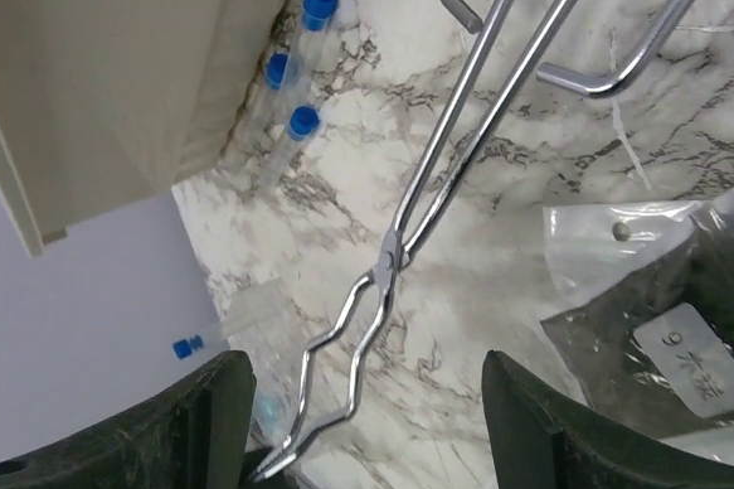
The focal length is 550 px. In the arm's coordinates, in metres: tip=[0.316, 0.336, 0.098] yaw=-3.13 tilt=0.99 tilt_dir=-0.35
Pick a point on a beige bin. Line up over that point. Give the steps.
Beige bin: at (97, 76)
Where the gripper would land: (557, 276)
Error right in the picture ≈ -0.161 m
Error up in the picture ≈ 0.053 m
Picture right, in the arm's axes = (cos(yaw), sin(yaw)) = (cos(-3.13), sin(-3.13)) = (-1.000, -0.012)
Picture up, in the arm's axes = (-sin(yaw), cos(yaw)) = (0.012, -1.000)
Move = error right * picture right + error up * picture up = -0.161 * (-1.000, -0.012) + 0.053 * (0.012, -1.000) = (0.162, -0.051) m
New position = tip + move = (0.316, 0.336) + (0.162, -0.051) = (0.478, 0.285) m
Length of the move = sqrt(0.162^2 + (-0.051)^2) = 0.170 m
Lined up before the move (within 0.02 m)? 0.170 >= 0.02, so no
